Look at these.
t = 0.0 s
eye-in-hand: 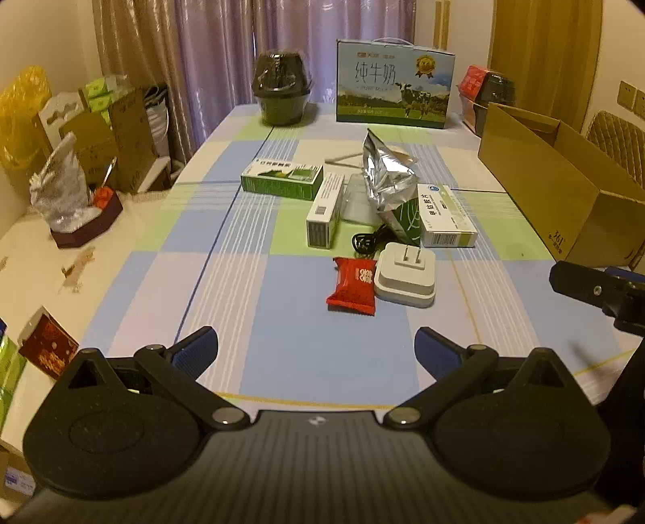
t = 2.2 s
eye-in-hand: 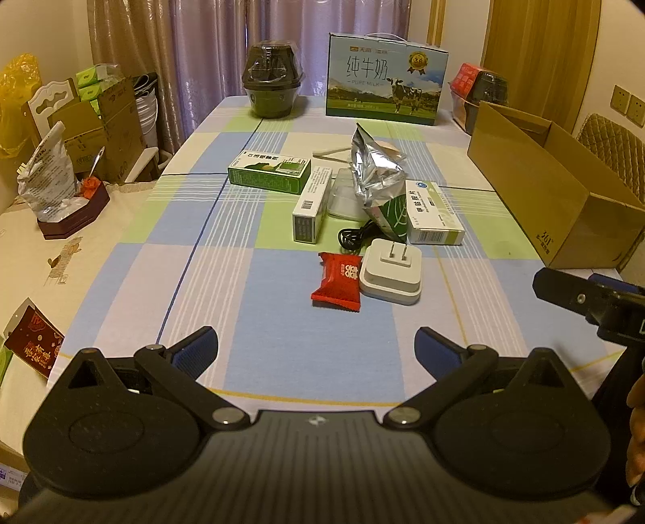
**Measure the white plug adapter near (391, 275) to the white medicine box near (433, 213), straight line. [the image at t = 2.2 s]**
13.8 cm

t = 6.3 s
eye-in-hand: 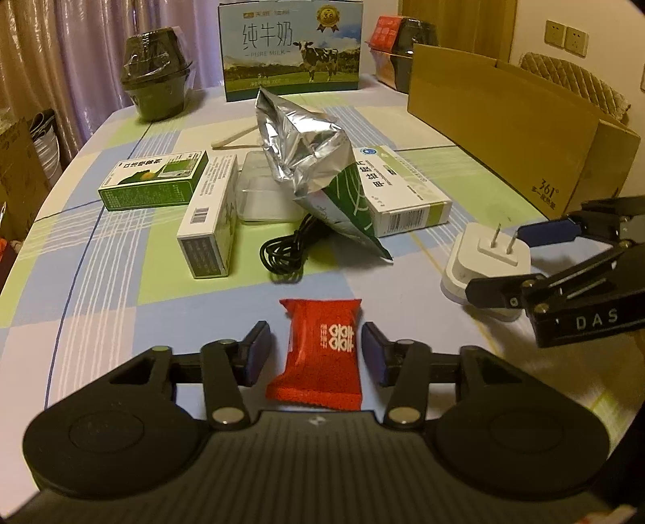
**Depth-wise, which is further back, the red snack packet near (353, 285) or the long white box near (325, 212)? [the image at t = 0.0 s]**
The long white box

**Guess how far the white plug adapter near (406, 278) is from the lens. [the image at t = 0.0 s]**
27.7 cm

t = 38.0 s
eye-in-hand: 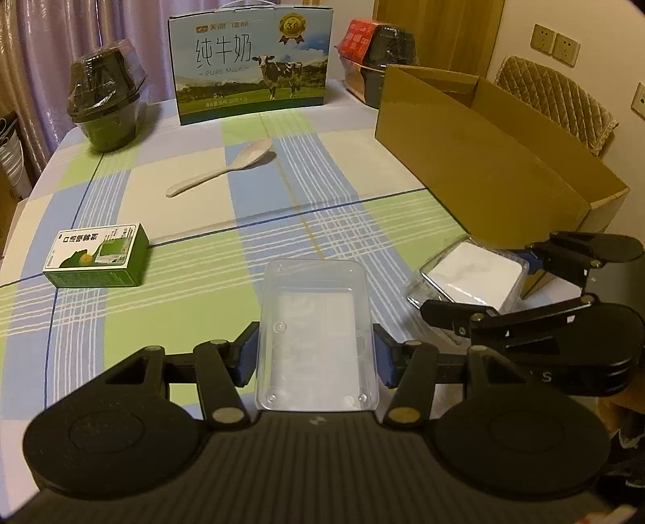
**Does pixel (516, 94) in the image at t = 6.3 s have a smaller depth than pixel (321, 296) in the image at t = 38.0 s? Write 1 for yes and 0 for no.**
0

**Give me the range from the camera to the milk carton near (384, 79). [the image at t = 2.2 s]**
58.3 cm

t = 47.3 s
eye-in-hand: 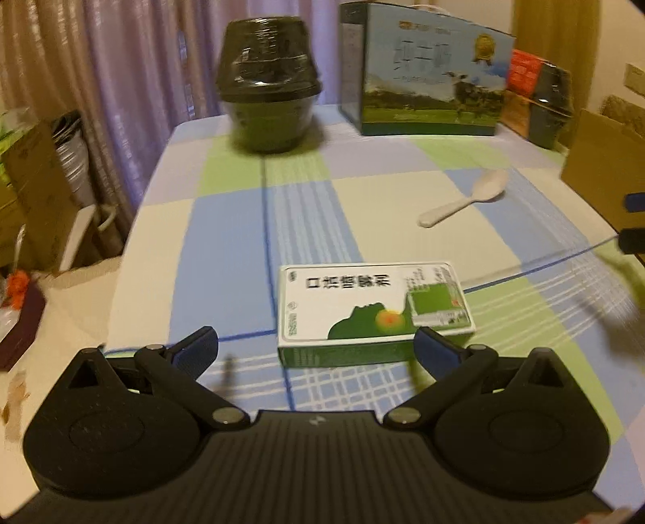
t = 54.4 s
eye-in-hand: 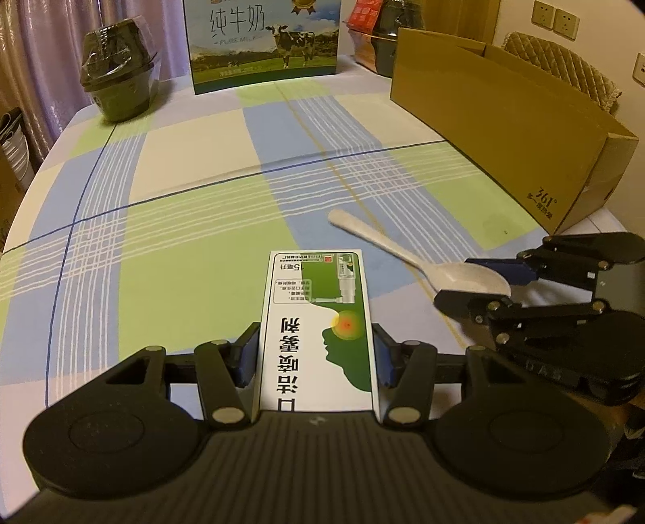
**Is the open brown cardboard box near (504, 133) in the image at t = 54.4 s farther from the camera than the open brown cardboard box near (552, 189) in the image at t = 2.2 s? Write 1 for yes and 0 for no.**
0

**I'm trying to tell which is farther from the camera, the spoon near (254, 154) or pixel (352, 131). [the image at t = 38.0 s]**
Pixel (352, 131)

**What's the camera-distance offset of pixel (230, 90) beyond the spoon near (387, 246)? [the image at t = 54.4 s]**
22.1 cm

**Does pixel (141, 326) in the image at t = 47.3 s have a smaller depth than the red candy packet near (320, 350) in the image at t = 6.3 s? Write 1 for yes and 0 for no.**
0

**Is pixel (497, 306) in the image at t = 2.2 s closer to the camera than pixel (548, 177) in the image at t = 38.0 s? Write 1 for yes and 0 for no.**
0

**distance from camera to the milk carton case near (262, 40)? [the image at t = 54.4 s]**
41.0 cm

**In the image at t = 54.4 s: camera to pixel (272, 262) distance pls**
16.7 cm

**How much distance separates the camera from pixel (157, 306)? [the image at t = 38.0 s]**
23.7 cm

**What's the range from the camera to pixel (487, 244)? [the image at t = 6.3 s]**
17.8 cm

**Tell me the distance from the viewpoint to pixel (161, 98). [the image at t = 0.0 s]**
124.5 cm

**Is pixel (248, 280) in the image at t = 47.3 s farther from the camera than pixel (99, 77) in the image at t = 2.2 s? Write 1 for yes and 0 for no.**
0

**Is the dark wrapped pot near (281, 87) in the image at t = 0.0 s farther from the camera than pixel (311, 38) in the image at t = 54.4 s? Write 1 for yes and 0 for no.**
1

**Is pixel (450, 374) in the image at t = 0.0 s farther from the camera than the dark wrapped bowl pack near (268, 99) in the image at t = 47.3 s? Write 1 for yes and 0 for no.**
0

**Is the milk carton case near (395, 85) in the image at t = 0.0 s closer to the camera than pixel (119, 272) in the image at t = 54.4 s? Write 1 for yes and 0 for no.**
0

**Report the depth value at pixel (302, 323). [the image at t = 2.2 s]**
27.0 cm

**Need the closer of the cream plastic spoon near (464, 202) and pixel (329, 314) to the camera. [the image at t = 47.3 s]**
Pixel (329, 314)

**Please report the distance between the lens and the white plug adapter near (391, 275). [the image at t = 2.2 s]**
28.0 cm

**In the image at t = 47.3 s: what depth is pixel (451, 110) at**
39.9 cm

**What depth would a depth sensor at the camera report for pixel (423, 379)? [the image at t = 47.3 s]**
16.1 cm

